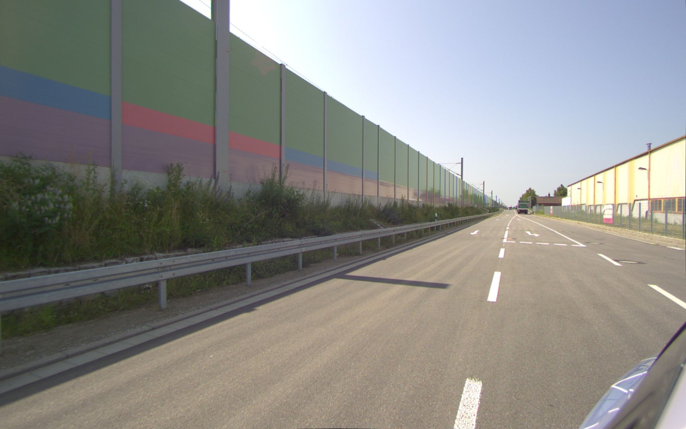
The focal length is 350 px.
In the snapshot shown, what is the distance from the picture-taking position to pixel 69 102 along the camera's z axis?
23.4 ft

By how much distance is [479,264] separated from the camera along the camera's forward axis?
9422 millimetres

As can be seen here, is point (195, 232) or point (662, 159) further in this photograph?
point (662, 159)

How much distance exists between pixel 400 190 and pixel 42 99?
23788mm

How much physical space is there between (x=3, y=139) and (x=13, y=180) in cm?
100

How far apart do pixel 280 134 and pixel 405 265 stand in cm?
705

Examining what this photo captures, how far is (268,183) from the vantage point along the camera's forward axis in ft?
38.8

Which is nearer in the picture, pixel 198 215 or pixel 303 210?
pixel 198 215

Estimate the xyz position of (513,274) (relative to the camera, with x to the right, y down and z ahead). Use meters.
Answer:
(3.94, 1.39, 7.96)

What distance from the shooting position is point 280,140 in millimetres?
13646

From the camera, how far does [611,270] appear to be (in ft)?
29.0

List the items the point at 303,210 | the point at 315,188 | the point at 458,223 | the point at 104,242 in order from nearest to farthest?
1. the point at 104,242
2. the point at 303,210
3. the point at 315,188
4. the point at 458,223

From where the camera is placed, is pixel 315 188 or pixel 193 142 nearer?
pixel 193 142

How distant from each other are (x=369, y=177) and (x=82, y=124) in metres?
16.3

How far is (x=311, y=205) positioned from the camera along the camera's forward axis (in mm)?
15463

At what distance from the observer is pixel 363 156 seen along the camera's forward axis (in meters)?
21.1

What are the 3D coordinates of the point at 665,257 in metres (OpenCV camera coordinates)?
(10.54, 1.47, 11.43)

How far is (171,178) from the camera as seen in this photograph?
8837mm

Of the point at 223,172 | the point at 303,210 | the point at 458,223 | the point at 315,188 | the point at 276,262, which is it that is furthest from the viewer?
the point at 458,223

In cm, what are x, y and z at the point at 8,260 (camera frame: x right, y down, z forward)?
(-487, 70, 524)

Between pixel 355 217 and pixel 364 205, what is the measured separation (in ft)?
6.51

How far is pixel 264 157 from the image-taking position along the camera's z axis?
12756 millimetres

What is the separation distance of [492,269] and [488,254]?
3.03 metres
